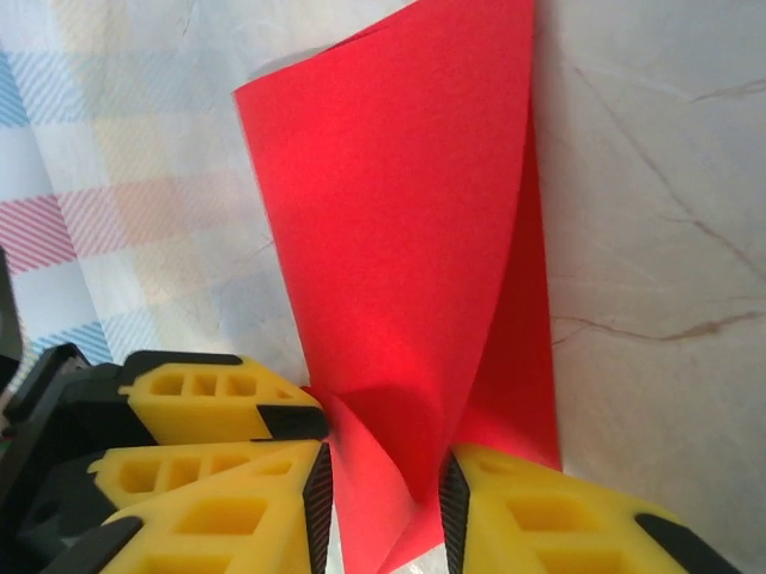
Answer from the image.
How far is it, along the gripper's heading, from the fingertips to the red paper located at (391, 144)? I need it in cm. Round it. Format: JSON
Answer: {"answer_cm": 4}
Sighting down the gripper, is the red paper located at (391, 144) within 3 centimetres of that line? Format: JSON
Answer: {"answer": false}
